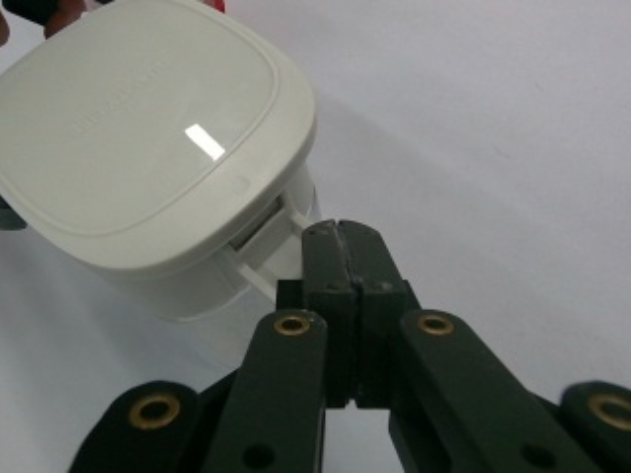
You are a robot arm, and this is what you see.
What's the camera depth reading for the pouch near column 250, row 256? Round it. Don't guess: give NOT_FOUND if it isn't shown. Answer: NOT_FOUND
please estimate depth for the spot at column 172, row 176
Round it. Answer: About 10 cm.
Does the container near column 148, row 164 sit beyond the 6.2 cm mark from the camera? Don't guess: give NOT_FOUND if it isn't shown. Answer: Yes.
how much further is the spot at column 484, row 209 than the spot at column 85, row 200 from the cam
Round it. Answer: About 10 cm.
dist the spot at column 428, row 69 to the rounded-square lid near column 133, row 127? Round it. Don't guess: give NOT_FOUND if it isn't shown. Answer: About 20 cm.
